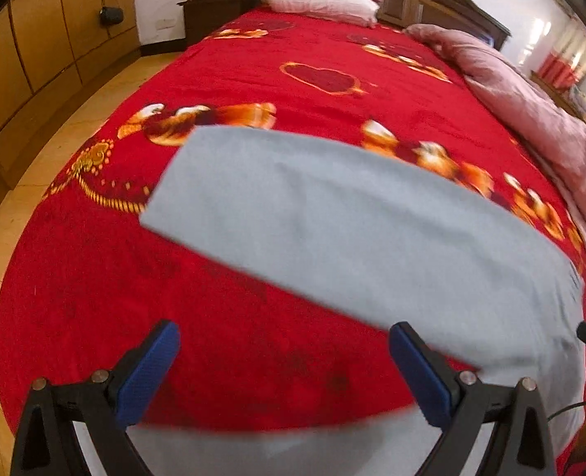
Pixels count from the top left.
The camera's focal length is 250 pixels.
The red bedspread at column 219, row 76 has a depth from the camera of 35 centimetres.
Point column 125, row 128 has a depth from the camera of 25 centimetres.
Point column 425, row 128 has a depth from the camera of 32 centimetres.
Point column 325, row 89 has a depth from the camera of 34 centimetres.
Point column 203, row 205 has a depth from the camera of 19 centimetres.
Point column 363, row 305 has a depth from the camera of 16 centimetres.
